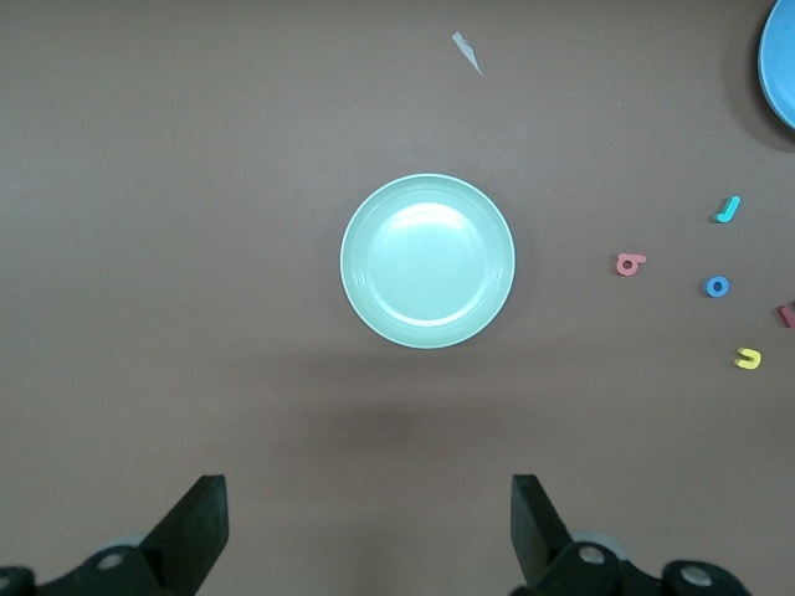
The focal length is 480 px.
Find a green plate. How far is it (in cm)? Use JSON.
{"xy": [426, 255], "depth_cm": 56.5}
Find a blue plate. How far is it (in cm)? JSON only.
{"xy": [774, 46], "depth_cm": 52.4}
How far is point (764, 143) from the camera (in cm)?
54.6
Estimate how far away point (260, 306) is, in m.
0.581
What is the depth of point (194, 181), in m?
0.565
